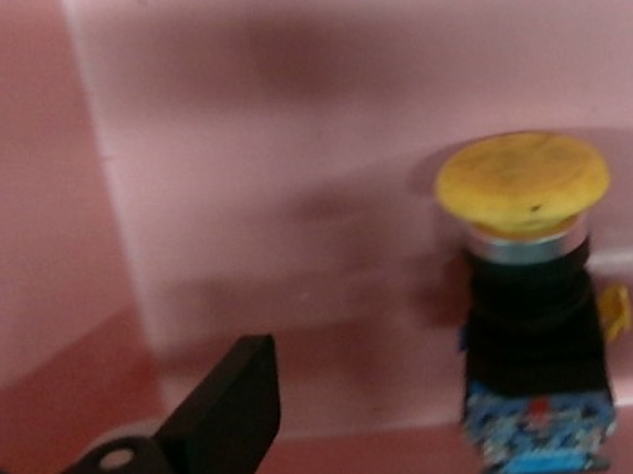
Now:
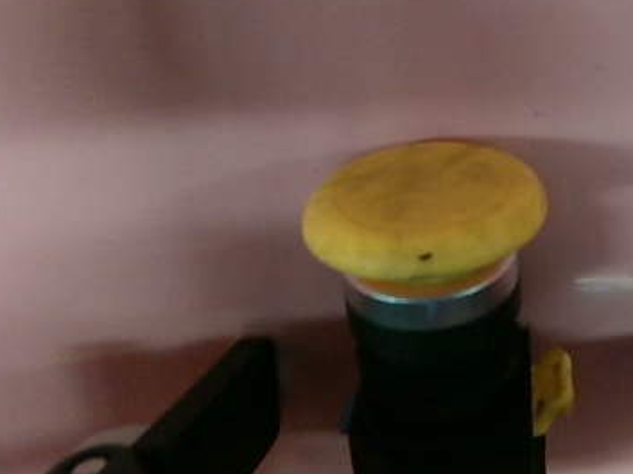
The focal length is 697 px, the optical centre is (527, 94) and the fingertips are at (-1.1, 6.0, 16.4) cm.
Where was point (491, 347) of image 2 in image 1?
[572, 277]
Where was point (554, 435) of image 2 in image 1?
[617, 348]
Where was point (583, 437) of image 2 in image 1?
out of view
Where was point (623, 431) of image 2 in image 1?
out of view
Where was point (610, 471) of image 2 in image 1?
out of view
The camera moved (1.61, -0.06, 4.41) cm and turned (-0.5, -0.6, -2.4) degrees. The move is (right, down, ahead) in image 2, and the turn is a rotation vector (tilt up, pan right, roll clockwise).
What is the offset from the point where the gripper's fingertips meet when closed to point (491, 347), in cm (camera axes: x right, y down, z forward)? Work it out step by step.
Same point in image 1: (572, 277)
Lens distortion: small
Corrected for the turn = (572, 277) rotated by (0.5, 0.6, 2.4) degrees = (572, 273)
Disparity in x = 572 - 491 = 81 px
Pixels from centre = 572 - 527 = 45 px
Depth = (focal length * move right - pixels from centre * move ahead) / disparity = (697 * 1.61 - 45 * 4.41) / 81 = (1122.17 - 198.45) / 81 = 923.72 / 81 = 11.4 cm
Right of the camera = (x - centre x) * depth / focal length = (491 - 527) * 11.4 / 697 = -0.6 cm
Down from the camera = (y - centre y) * depth / focal length = (347 - 94) * 11.4 / 697 = 4.1 cm
From the fingertips = (right, down, depth) - fingertips = (-0.6, 4.1, 11.4) - (-1.1, 6.0, 16.4) = (0.5, -1.9, -5.0) cm
Between the fingers? no
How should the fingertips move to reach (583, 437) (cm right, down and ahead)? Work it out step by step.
Same point in image 1: out of view, so can't triangulate
Estimated depth ≈ 14.6 cm
Right of the camera = (x - centre x) * depth / focal length = (583 - 527) * 14.6 / 697 = 1.2 cm
Down from the camera = (y - centre y) * depth / focal length = (437 - 94) * 14.6 / 697 = 7.2 cm
From the fingertips = (right, down, depth) - fingertips = (1.2, 7.2, 14.6) - (-1.1, 6.0, 16.4) = (2.3, 1.2, -1.8) cm
Between the fingers? maybe
